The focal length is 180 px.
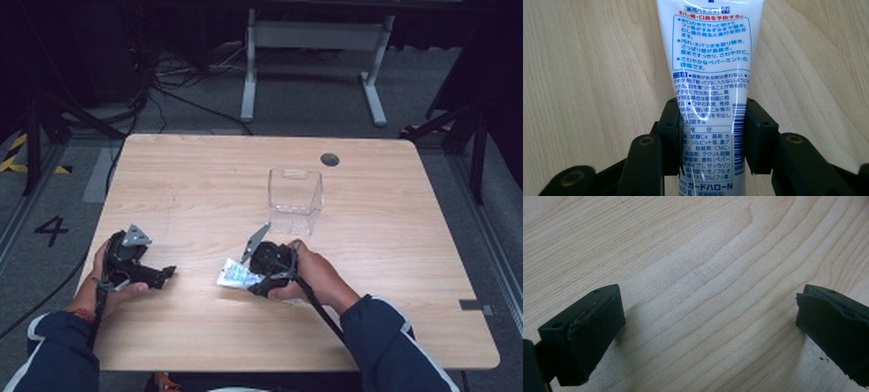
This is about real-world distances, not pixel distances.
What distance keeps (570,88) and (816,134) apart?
0.570 feet

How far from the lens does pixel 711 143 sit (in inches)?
3.11

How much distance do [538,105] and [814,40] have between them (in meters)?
0.20

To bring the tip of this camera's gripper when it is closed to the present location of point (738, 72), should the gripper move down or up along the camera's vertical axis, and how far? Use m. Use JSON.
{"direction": "up", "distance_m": 0.018}

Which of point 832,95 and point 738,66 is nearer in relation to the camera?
point 738,66

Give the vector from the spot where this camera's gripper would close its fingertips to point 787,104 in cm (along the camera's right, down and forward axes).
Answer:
(5.4, -0.2, 1.0)

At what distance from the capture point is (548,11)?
0.13 m

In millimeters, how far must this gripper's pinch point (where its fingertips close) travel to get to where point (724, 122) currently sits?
33

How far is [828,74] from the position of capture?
12.4cm

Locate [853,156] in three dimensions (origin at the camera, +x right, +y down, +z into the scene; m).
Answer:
(0.106, 0.039, 0.119)

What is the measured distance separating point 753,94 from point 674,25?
0.235 ft

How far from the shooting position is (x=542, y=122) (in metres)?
0.12

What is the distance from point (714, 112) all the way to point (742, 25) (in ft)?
0.14

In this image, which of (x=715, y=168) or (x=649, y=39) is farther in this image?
(x=649, y=39)

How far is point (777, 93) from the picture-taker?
123mm

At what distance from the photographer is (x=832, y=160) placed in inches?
4.67

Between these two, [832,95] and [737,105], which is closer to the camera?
[737,105]

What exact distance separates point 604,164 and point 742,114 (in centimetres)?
9.8

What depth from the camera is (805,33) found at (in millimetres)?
127

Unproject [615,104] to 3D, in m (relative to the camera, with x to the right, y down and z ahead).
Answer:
(-0.056, 0.005, 0.123)

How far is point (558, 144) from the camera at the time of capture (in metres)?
0.12

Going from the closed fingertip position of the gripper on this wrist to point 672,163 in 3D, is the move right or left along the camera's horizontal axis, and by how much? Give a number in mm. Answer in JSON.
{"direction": "left", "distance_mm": 18}

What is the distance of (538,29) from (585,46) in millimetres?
38

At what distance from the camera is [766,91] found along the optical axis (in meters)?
0.12

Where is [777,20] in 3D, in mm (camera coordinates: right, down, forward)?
(59, -56, 128)
